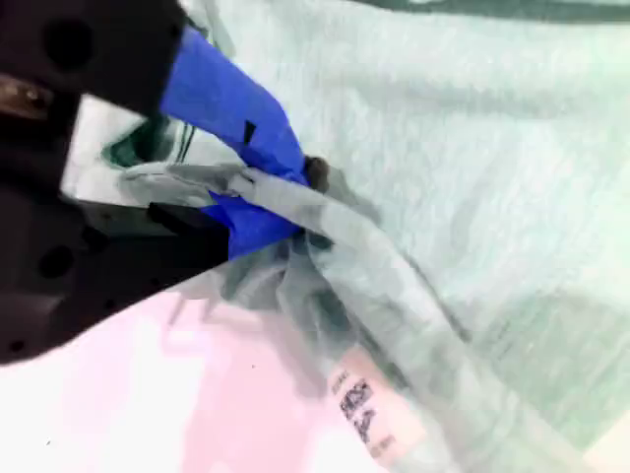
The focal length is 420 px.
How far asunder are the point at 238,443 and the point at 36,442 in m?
0.14

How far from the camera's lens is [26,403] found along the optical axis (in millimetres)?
209

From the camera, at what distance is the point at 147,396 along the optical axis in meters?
0.16

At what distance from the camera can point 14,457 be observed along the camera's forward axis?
0.22 metres

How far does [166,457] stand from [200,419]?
0.081 feet

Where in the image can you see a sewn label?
[370, 408]

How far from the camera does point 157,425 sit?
0.15 m

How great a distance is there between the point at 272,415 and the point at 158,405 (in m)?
0.05

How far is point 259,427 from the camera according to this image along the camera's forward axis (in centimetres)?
13.0

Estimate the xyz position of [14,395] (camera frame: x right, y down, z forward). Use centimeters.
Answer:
(-16.0, 9.1, 21.6)

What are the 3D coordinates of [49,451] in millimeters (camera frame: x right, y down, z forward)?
(-130, 111, 197)

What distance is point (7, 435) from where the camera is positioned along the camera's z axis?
221mm

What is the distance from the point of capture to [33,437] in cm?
20.5

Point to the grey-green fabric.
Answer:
(443, 147)

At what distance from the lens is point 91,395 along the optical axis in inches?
7.03
